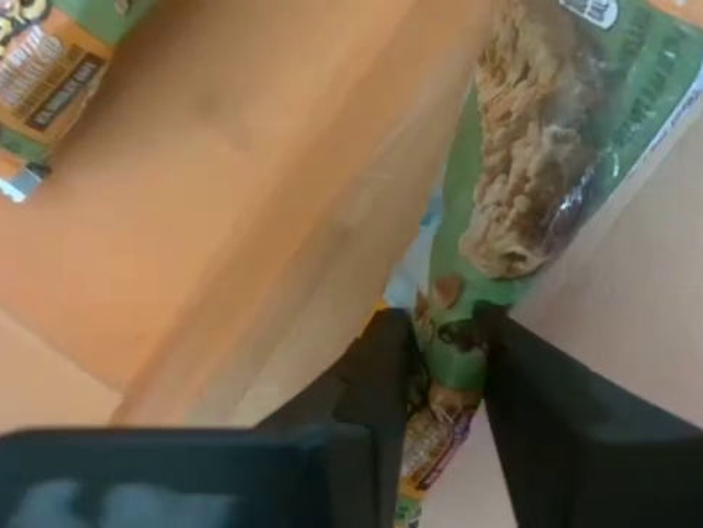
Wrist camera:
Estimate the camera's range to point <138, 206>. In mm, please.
That's 120 millimeters.
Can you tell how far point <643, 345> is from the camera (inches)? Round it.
4 inches or so.
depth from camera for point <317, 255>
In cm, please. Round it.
Close to 11 centimeters.
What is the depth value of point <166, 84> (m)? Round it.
That's 0.11 meters.
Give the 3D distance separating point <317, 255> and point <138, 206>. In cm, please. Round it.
I get 5 centimeters.
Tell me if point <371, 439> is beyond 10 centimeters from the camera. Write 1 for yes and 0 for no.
0
